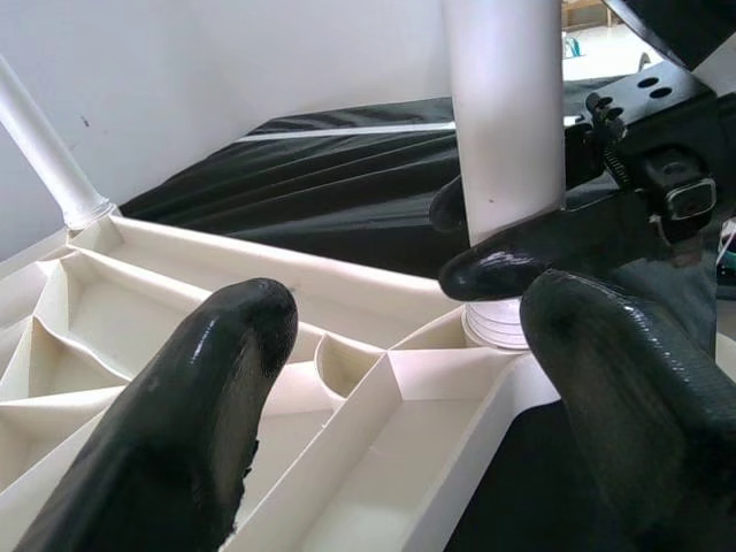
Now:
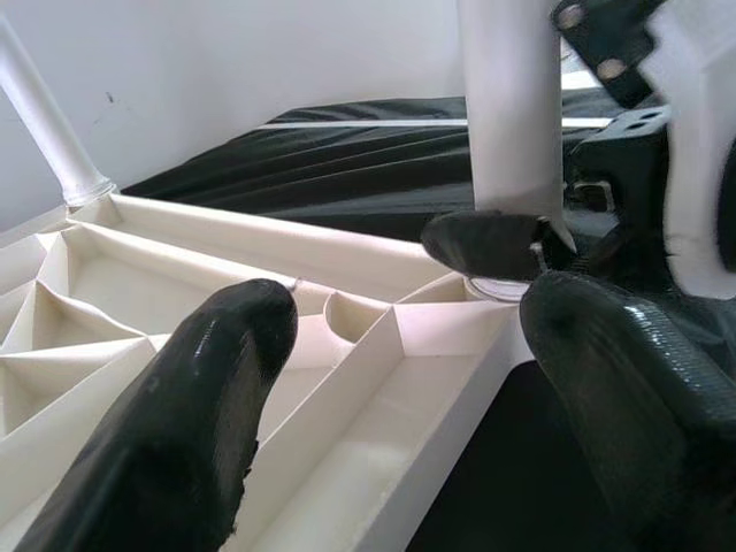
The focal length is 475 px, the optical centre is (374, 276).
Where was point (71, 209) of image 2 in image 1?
[72, 233]
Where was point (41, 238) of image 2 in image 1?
[41, 267]
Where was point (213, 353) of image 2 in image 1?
on the gripper
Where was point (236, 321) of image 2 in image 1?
on the gripper
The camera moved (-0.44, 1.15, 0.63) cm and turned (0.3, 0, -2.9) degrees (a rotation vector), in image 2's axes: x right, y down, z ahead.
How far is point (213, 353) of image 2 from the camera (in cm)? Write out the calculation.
In image 1: it moves with the camera, so can't triangulate
Depth by eye ≈ 6.8 cm
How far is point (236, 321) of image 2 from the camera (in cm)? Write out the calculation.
In image 1: it moves with the camera, so can't triangulate
Depth by eye ≈ 7.6 cm
